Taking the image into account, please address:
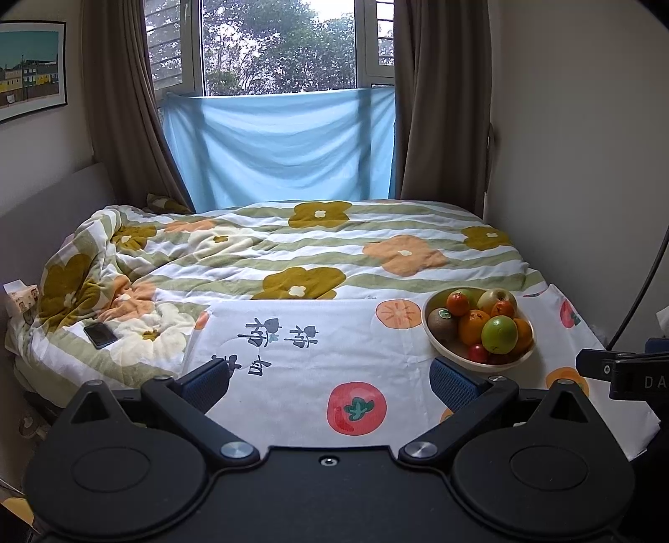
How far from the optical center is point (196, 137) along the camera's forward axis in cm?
149.4

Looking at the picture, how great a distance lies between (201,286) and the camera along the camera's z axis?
968mm

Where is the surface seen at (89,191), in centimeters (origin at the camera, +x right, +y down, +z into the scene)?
(-124.2, -51.2, 120.3)

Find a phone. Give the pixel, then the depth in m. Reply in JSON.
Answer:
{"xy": [100, 335], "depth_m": 0.742}

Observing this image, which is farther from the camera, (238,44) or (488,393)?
(238,44)

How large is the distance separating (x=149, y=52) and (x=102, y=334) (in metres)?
1.580

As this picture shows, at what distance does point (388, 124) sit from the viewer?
1.534m

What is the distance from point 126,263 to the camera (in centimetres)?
99.1

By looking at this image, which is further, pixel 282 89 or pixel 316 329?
pixel 282 89

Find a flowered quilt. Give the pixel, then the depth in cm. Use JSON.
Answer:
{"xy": [293, 251], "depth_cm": 112.2}

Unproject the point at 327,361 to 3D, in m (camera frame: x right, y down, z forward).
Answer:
(-0.002, 0.104, 0.446)

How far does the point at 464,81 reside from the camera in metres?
1.211

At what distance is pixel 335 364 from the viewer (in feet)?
1.449

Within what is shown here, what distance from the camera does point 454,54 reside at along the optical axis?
113.9 centimetres

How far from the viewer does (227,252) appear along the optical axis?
1.108 m

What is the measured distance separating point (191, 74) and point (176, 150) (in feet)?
1.525

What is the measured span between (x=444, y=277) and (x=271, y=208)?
854 millimetres

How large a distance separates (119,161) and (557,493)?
6.520ft

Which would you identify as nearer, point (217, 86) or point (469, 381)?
point (469, 381)
